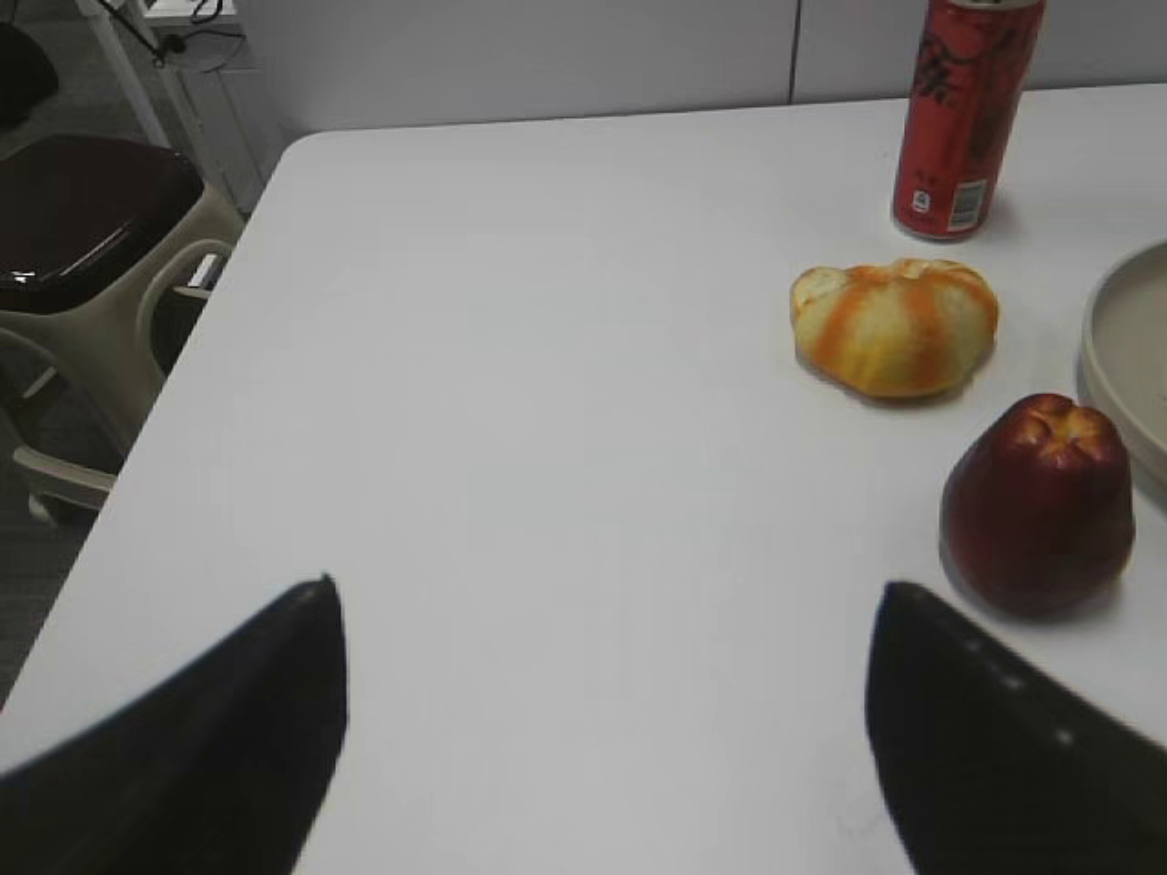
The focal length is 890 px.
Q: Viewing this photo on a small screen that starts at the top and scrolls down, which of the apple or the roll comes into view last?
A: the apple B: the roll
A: A: the apple
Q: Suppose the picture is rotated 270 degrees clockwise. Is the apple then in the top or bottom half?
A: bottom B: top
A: B: top
